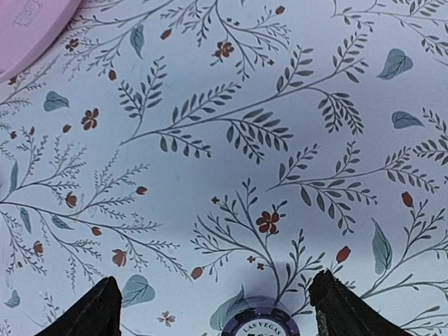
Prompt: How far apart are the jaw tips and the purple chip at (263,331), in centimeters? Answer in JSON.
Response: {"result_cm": 4.9}

